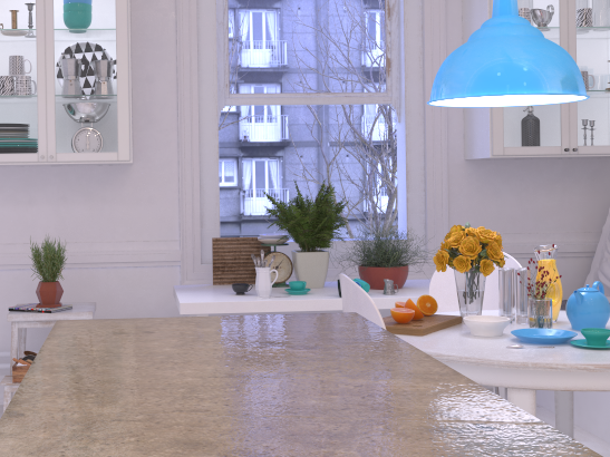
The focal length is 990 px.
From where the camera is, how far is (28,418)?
4.00 feet

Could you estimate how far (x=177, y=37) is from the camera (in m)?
5.15

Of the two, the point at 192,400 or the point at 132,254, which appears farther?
the point at 132,254

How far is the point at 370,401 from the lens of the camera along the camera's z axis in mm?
1320

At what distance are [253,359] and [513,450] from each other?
0.62 m

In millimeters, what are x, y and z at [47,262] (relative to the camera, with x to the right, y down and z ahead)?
(-1211, 162, 4578)

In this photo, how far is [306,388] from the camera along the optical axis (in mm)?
1403

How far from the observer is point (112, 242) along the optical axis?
16.9 ft

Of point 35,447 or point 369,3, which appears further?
point 369,3

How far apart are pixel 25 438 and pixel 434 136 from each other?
4.48 meters

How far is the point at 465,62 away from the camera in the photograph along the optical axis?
3487mm

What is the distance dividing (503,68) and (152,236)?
239 centimetres

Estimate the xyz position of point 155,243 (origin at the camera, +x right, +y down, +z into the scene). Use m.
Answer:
(-0.79, 0.08, 5.19)

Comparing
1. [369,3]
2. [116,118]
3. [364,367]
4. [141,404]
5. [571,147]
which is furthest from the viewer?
[369,3]

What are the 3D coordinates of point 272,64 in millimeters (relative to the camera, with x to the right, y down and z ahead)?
(-178, -903, 5406)

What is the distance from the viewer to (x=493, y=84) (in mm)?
3409

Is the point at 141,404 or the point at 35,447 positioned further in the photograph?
the point at 141,404

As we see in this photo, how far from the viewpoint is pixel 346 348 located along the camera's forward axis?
1.74 meters

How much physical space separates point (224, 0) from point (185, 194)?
1.09 m

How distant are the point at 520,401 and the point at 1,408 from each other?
3045 mm

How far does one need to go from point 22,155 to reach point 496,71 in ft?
7.81

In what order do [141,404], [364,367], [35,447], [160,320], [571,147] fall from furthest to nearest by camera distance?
[571,147] > [160,320] > [364,367] > [141,404] > [35,447]

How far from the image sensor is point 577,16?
16.8 ft
